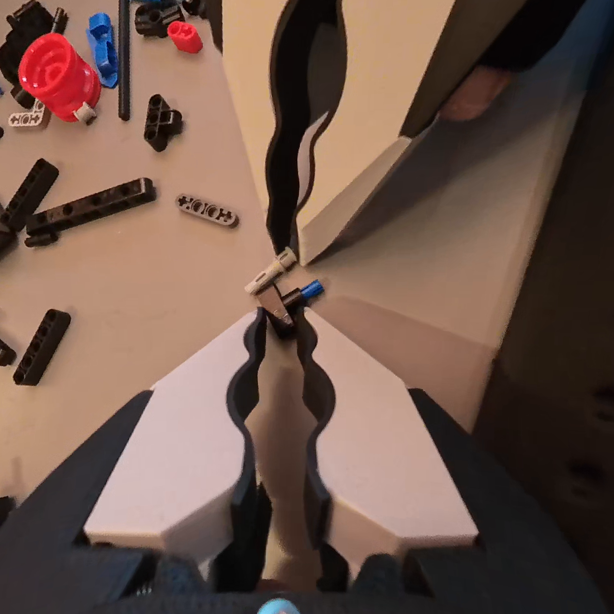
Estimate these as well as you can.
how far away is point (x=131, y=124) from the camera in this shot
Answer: 20.0cm
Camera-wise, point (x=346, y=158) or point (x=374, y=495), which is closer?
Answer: point (x=374, y=495)
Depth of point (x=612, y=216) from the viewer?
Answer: 12.3cm
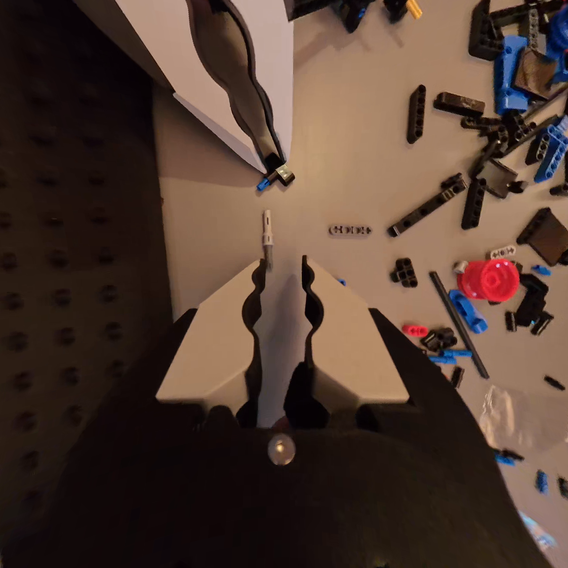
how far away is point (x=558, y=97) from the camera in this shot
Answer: 19.6cm
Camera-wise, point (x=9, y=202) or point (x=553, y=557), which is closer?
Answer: point (x=9, y=202)
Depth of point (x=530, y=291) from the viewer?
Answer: 19.4cm
